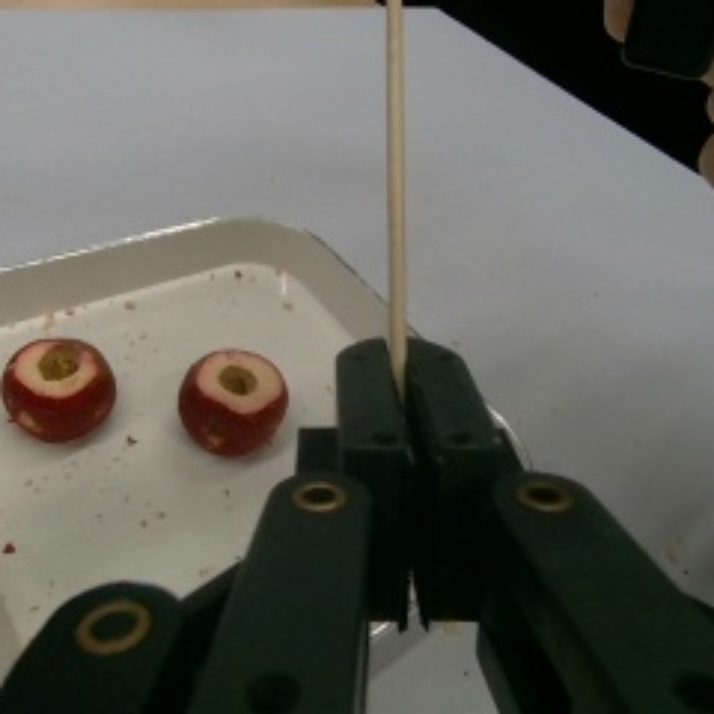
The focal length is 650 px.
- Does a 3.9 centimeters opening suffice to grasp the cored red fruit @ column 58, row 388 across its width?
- Yes.
